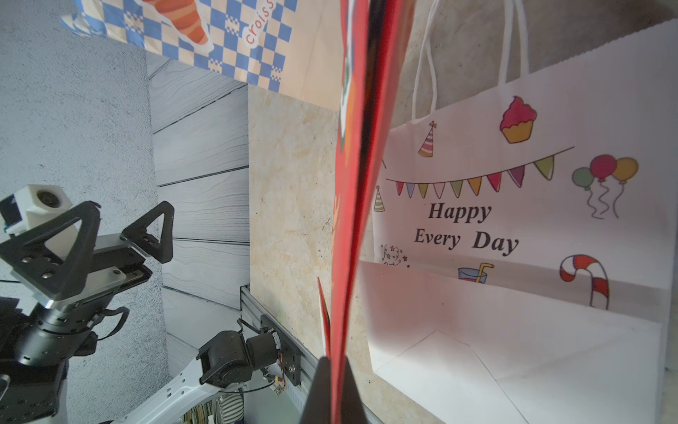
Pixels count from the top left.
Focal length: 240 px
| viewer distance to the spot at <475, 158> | 174 millimeters |
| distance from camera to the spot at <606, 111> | 121 millimeters |
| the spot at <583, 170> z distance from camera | 130 millimeters |
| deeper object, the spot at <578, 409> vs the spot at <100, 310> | the spot at <100, 310> |
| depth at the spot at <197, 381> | 415 millimeters |
